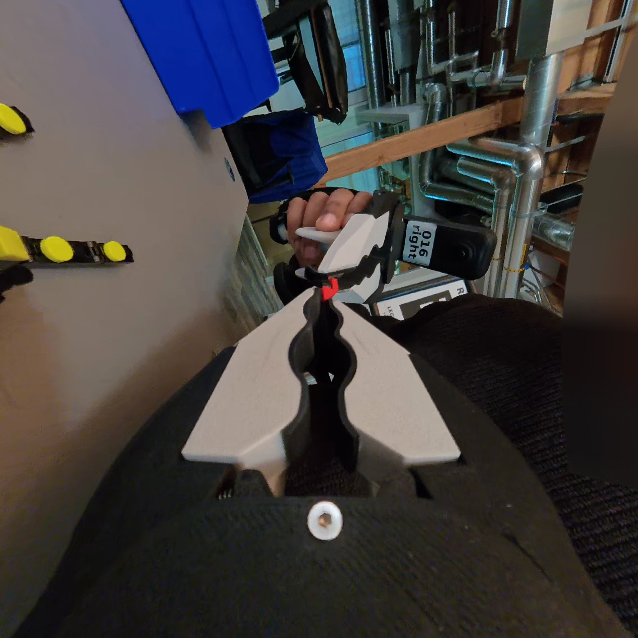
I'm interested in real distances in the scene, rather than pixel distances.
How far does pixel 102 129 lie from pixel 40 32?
37mm

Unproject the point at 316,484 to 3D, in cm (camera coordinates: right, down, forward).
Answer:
(-0.1, 10.5, 18.2)

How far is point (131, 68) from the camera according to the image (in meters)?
0.219

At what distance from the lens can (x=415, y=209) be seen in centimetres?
427.4

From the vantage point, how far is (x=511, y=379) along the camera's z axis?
241 millimetres

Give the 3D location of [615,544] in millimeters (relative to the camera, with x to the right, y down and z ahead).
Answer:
(156, 119, 143)

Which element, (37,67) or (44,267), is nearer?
(44,267)

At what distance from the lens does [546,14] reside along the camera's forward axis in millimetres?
1793

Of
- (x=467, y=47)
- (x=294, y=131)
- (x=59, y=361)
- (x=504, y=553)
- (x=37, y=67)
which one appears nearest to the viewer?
(x=504, y=553)

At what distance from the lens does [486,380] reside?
24.7cm

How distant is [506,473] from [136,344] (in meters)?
0.144

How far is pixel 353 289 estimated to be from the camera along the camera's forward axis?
0.609ft

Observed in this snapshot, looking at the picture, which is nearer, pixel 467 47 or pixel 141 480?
pixel 141 480

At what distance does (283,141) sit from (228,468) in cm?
260.0

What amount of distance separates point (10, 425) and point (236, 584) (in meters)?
0.077

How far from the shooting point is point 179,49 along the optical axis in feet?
0.841

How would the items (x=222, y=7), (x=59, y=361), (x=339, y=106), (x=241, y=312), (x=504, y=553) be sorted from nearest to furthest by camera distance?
1. (x=504, y=553)
2. (x=59, y=361)
3. (x=222, y=7)
4. (x=241, y=312)
5. (x=339, y=106)

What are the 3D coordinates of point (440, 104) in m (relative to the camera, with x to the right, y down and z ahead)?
(1.410, -2.450, 3.323)

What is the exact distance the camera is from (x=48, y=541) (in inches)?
3.06

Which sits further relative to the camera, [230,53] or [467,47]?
[467,47]

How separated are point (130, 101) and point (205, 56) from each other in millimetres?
105

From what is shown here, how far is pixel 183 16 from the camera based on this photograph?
0.242 metres

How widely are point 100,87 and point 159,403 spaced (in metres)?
0.179
